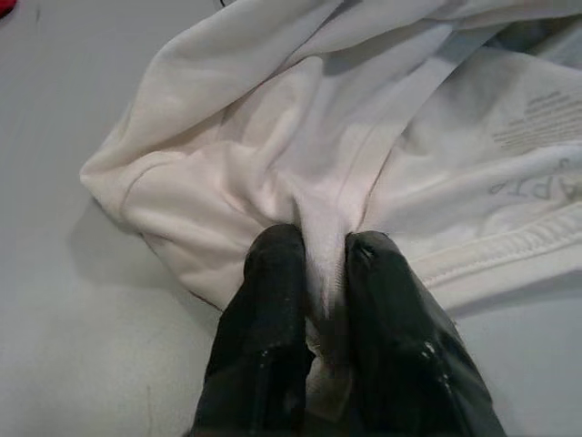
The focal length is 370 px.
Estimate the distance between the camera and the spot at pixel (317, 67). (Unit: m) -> 0.122
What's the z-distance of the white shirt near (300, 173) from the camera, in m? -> 0.116
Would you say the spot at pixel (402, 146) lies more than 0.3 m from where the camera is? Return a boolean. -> False
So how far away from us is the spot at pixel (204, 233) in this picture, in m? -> 0.107
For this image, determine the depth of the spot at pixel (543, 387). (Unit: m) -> 0.093
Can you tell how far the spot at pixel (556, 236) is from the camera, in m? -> 0.104
